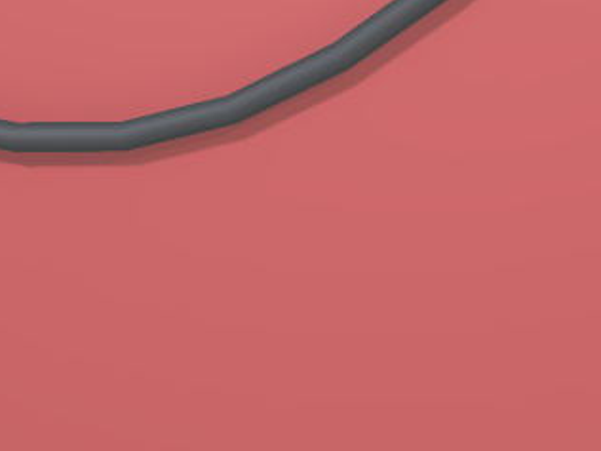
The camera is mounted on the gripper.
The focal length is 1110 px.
What's the range from the camera to the spot at pixel [459, 77]?
19 cm
What's the z-distance of the spot at pixel [341, 185] from the camera?
20 cm
please estimate depth for the spot at pixel [552, 288]
20 cm
What's the depth to the spot at pixel [231, 107]?
19 cm
Give me the range from the camera to the spot at pixel [600, 286].
20 cm
Camera distance of the spot at pixel [331, 254]?
20 cm
